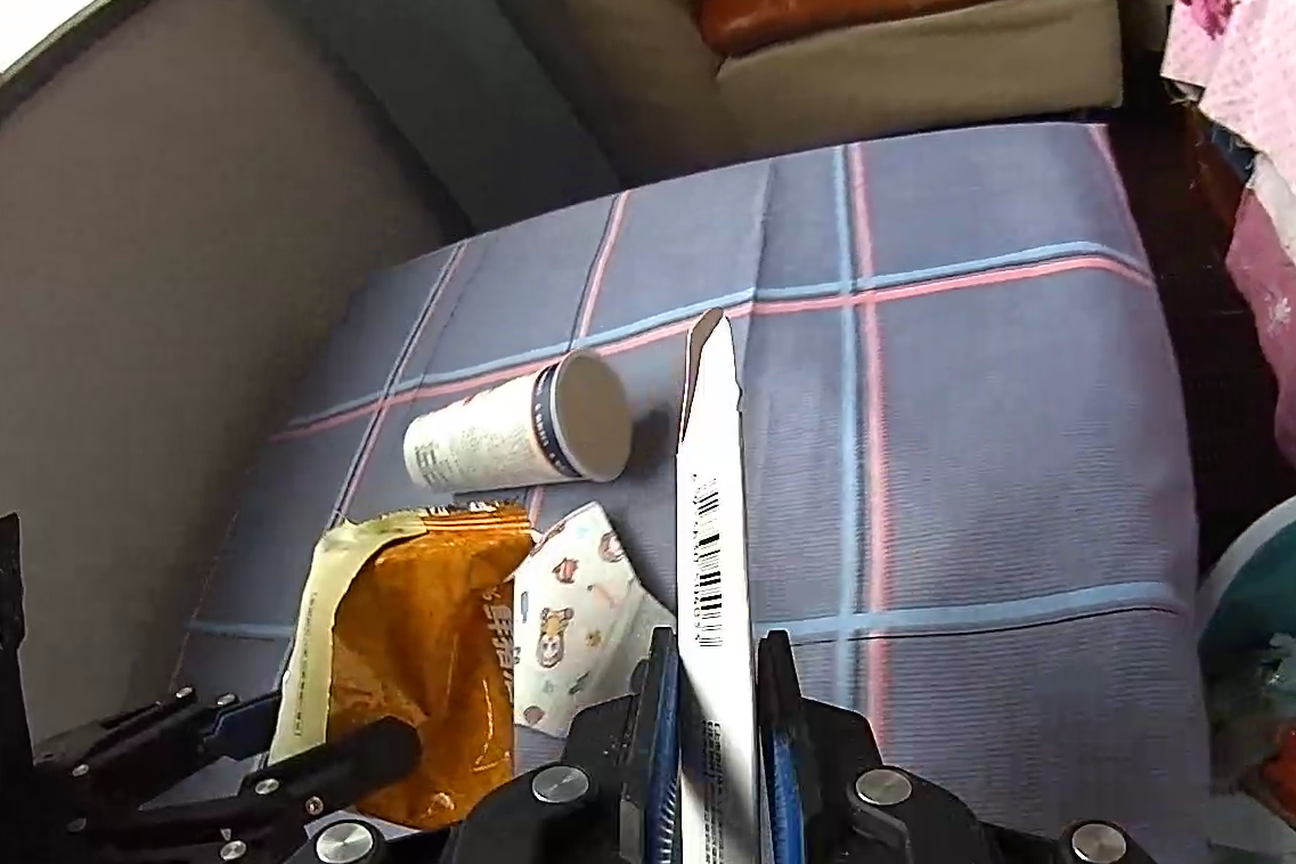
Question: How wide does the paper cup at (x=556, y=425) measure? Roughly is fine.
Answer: 0.05m

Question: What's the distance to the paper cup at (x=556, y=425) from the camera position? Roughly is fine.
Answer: 0.28m

